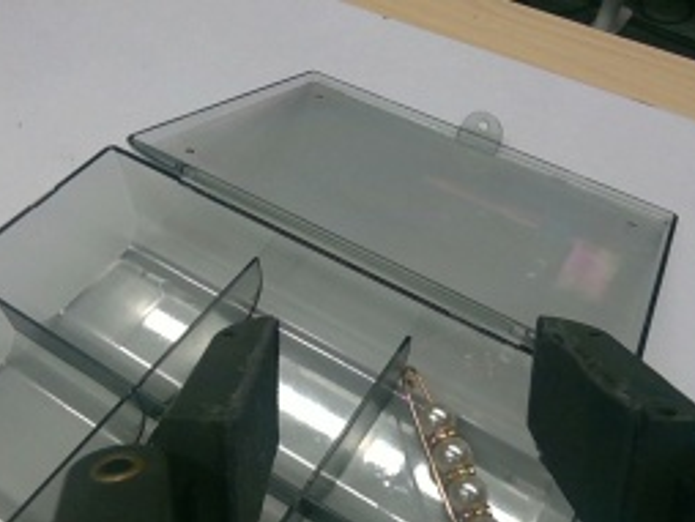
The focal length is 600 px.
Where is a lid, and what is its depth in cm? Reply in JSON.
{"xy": [474, 225], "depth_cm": 24.7}
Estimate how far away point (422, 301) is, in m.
0.17
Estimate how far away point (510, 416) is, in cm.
19.4
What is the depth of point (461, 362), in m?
0.18
